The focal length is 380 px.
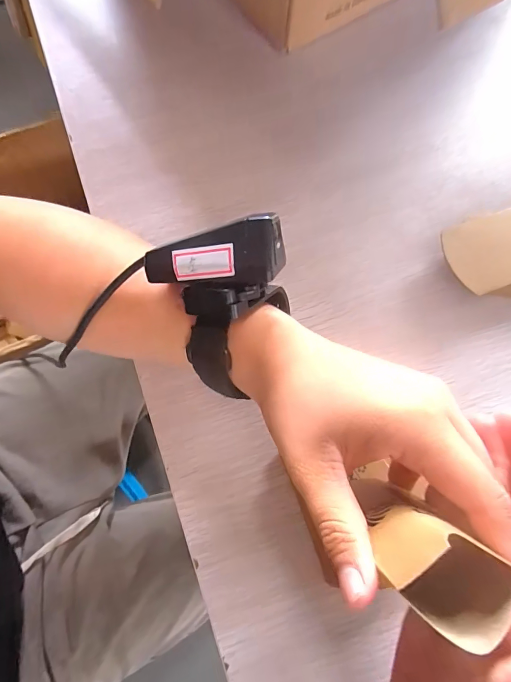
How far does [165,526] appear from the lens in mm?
438

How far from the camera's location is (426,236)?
1.074ft

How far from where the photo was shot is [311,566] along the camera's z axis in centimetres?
24.6

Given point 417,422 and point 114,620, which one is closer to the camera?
point 417,422

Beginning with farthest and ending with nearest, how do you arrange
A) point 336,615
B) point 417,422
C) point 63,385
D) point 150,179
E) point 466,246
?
point 63,385 → point 150,179 → point 466,246 → point 336,615 → point 417,422

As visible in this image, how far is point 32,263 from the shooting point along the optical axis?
23.4 centimetres

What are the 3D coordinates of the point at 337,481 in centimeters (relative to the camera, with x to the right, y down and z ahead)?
(3.6, 6.4, 16.6)

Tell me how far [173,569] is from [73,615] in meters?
0.109

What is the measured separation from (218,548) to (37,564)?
0.937 ft

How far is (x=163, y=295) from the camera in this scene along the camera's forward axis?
0.221 metres

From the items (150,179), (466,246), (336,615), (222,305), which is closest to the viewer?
(222,305)

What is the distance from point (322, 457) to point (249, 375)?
0.059 meters

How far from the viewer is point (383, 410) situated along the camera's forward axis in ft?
0.527

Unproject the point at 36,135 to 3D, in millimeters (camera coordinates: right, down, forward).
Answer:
(-384, -353, 675)

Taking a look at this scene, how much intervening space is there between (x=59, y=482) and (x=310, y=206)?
0.420 meters

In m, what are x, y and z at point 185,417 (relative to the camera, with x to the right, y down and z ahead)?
(-0.052, 0.058, 0.275)

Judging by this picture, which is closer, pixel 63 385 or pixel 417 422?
pixel 417 422

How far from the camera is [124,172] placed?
34.5 centimetres

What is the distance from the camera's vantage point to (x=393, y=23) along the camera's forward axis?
0.412 metres

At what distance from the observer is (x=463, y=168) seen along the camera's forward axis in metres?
0.352

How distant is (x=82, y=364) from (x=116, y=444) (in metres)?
0.117

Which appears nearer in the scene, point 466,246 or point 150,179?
point 466,246

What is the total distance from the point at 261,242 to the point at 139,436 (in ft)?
2.829
